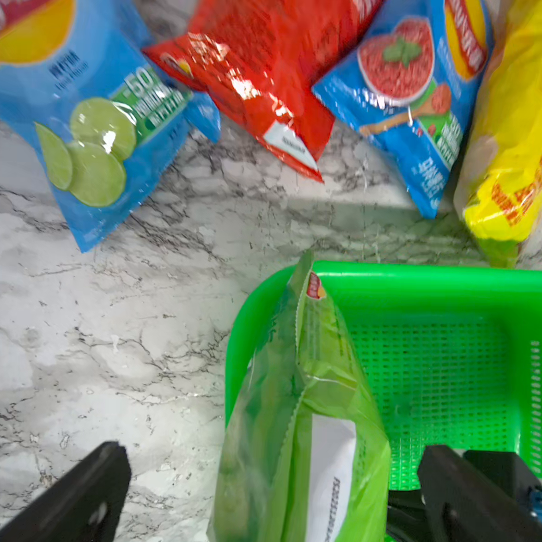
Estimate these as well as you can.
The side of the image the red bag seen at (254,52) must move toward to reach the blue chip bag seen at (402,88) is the right.
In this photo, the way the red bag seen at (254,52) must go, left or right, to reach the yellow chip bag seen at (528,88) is right.
